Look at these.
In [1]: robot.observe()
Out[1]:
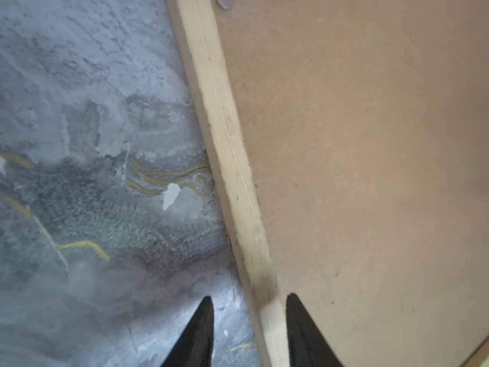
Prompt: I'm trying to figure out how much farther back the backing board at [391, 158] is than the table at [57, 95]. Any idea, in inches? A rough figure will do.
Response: 2

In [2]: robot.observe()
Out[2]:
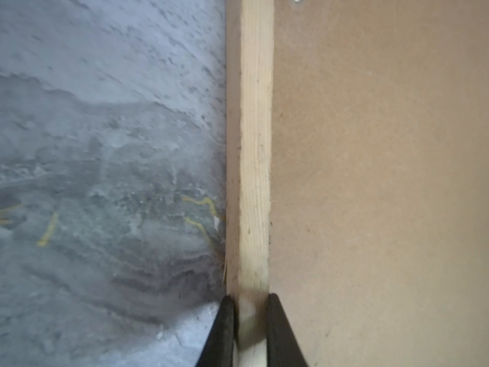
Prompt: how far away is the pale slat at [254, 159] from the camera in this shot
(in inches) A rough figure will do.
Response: 3

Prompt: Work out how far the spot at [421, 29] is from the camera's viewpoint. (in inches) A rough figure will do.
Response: 5

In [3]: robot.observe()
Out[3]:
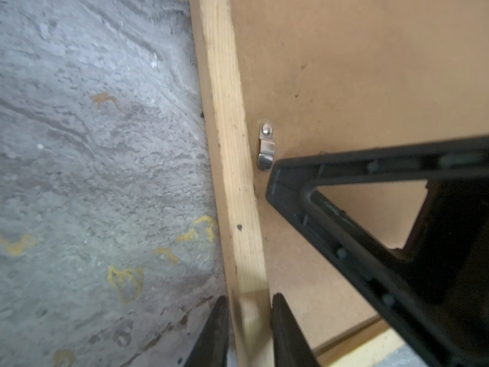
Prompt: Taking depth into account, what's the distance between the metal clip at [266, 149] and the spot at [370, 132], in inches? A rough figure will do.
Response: 3

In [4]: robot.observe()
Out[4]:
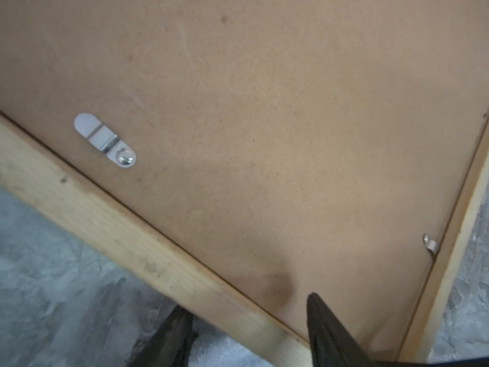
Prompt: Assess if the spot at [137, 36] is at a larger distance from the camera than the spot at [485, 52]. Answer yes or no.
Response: No.

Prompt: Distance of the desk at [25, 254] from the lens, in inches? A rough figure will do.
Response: 3

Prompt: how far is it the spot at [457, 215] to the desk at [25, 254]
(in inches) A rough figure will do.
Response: 11

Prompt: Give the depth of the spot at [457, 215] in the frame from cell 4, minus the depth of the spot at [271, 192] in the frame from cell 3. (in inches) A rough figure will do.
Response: 4

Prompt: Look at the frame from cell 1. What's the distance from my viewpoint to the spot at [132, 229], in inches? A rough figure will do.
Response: 4

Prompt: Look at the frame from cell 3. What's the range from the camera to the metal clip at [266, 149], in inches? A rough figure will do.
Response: 4

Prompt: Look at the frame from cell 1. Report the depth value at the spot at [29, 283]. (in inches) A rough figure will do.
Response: 3

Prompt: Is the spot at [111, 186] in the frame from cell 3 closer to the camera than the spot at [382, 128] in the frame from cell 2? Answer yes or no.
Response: Yes.

